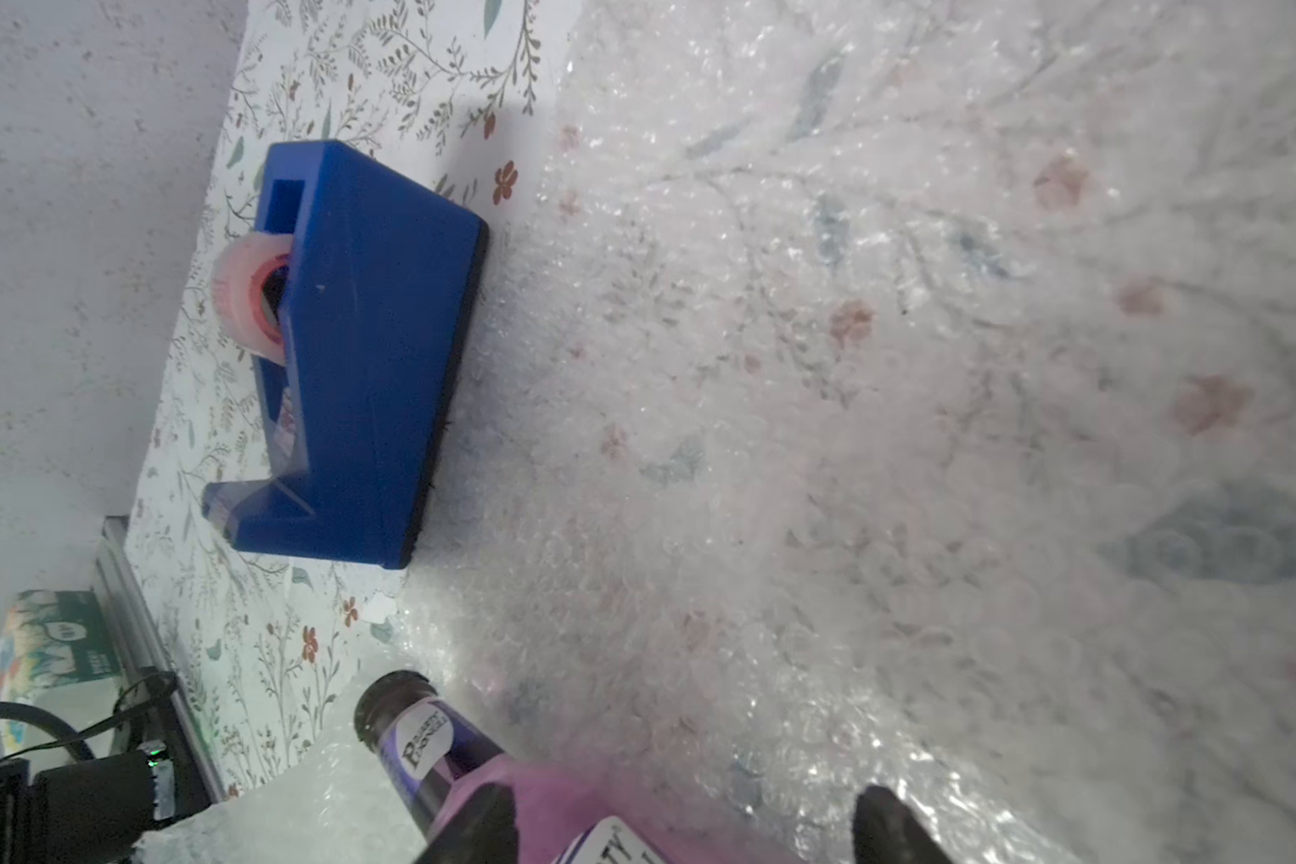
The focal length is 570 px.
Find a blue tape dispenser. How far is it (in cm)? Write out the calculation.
Pixel: (360, 351)
Edges: (278, 556), (374, 160)
Span in the image = sqrt((374 - 278)^2 + (556 - 160)^2) = 407 px
True span: about 14.5 cm
Distance = focal length * true span / span in the image = 570 * 14.5 / 407 = 20.3 cm
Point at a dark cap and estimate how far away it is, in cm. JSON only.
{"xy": [392, 694], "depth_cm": 19.8}
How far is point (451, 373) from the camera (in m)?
0.257
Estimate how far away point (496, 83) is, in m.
0.257
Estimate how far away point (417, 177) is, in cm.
28.8
